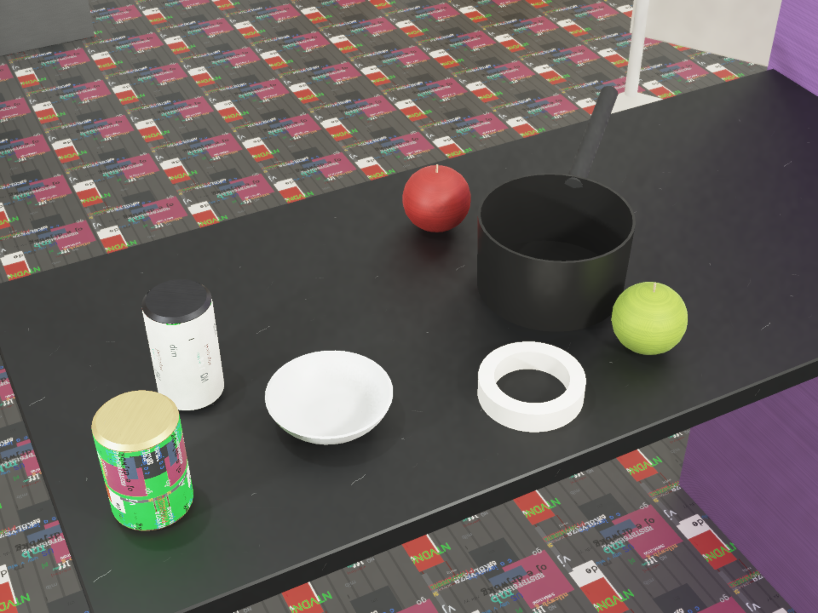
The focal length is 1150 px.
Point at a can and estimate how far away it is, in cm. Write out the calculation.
Location: (184, 343)
Endpoints: (173, 280), (194, 410)
Apparent size = √((194 - 173)² + (410 - 280)²) = 132 px
True size ≈ 13.2 cm
Distance from the camera = focal length · true size / apparent size = 1150 · 13.2 / 132 = 115.0 cm
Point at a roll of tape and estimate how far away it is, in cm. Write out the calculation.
Location: (530, 411)
Endpoints: (478, 382), (584, 391)
Apparent size = √((584 - 478)² + (391 - 382)²) = 106 px
True size ≈ 10.4 cm
Distance from the camera = focal length · true size / apparent size = 1150 · 10.4 / 106 = 112.8 cm
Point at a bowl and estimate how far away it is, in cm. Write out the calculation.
Location: (329, 397)
Endpoints: (265, 397), (392, 397)
Apparent size = 392 - 265 = 127 px
True size ≈ 12.4 cm
Distance from the camera = focal length · true size / apparent size = 1150 · 12.4 / 127 = 112.3 cm
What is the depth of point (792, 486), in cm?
196.4
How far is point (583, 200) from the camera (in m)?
1.320
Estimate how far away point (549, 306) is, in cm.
122.1
